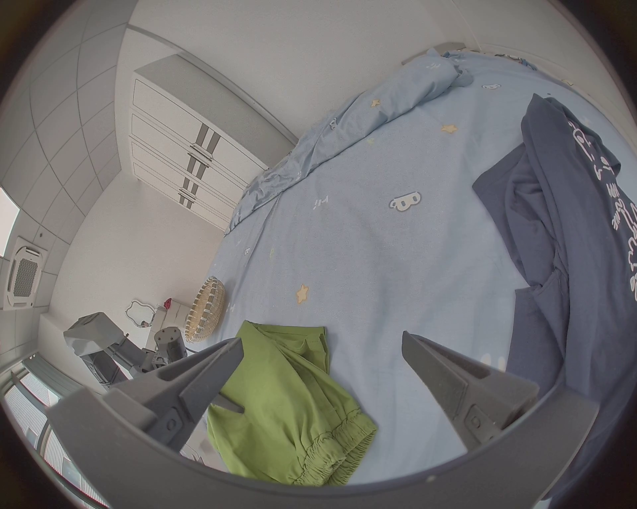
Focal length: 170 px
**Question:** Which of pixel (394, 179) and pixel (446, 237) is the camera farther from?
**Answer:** The more distant is pixel (394, 179).

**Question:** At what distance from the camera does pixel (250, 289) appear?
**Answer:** Roughly 483 mm.

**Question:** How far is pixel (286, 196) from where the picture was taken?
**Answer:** It's about 666 mm away.

